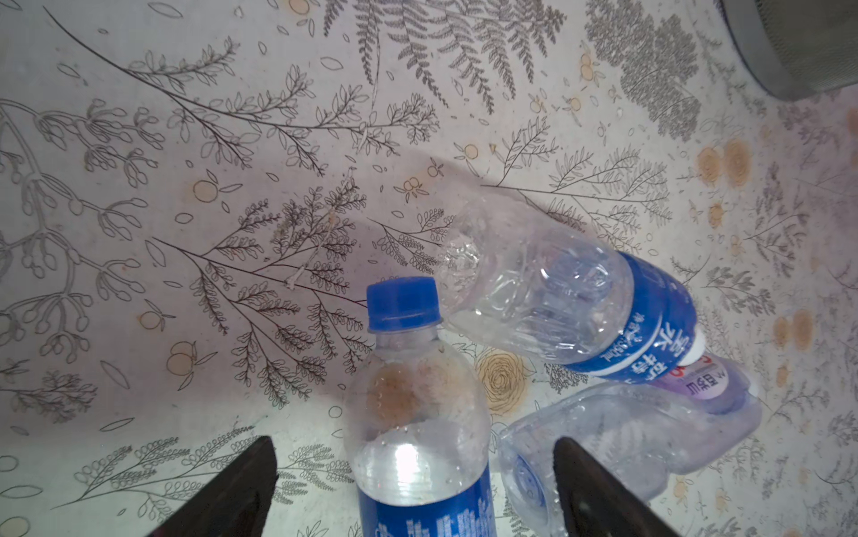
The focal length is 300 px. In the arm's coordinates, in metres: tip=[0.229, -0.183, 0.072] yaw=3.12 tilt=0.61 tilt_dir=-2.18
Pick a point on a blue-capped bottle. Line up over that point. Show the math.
Blue-capped bottle: pixel (418, 419)
Going straight down, the gripper lands at: (410, 436)
Offset right in the picture ≈ 0.004 m
Offset up in the picture ≈ 0.005 m
Picture right, in the arm's axes = (cos(yaw), sin(yaw)) = (cos(3.12), sin(3.12)) = (-1.000, 0.022)
Picture up, in the arm's axes = (-sin(yaw), cos(yaw)) = (-0.022, -1.000)
Move = offset right × picture right + offset up × picture up = 0.004 × (-1.000, 0.022) + 0.005 × (-0.022, -1.000) = (-0.004, -0.005) m
Goal = tip + move = (0.229, -0.183) + (-0.004, -0.005) = (0.225, -0.188) m
Length of the move = √((-0.004)² + (-0.005)²) = 0.006 m
Already lined up (within 0.02 m)? 0.006 < 0.02, so yes
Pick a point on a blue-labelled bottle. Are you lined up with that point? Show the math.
Blue-labelled bottle: pixel (580, 302)
Going straight down, the gripper lands at: (410, 436)
Offset right in the picture ≈ 0.080 m
Offset up in the picture ≈ 0.041 m
Picture right, in the arm's axes = (cos(yaw), sin(yaw)) = (cos(3.12), sin(3.12)) = (-1.000, 0.022)
Picture up, in the arm's axes = (-sin(yaw), cos(yaw)) = (-0.022, -1.000)
Move = offset right × picture right + offset up × picture up = 0.080 × (-1.000, 0.022) + 0.041 × (-0.022, -1.000) = (-0.081, -0.039) m
Goal = tip + move = (0.229, -0.183) + (-0.081, -0.039) = (0.148, -0.222) m
Length of the move = √((-0.081)² + (-0.039)²) = 0.090 m
Lined up (within 0.02 m)? 0.090 ≥ 0.02, so no
